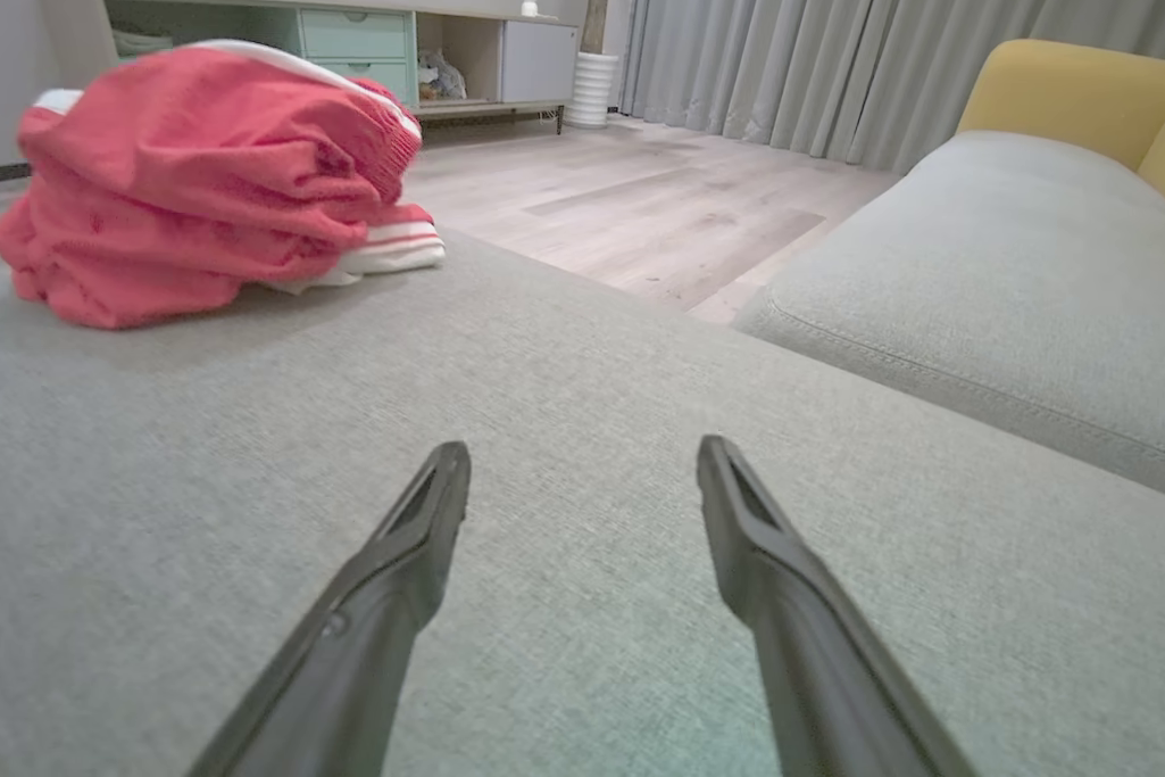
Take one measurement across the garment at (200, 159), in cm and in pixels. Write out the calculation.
Real span ≈ 12.0 cm
Edges: (178, 49), (229, 301)
Span in pixels = √((229 − 178)² + (301 − 49)²) = 257 px
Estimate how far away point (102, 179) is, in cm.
23.6
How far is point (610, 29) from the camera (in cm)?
328.3
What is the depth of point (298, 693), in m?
0.064
